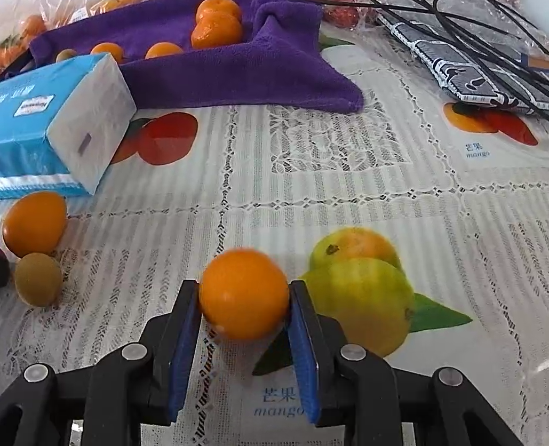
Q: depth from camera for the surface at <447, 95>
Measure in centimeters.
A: 20.4
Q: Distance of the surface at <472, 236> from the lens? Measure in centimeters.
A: 14.0
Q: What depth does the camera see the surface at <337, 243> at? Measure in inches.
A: 5.7
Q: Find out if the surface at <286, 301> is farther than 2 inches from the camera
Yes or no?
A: yes
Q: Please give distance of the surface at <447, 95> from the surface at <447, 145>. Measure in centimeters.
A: 5.8
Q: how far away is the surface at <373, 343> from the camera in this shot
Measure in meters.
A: 0.115
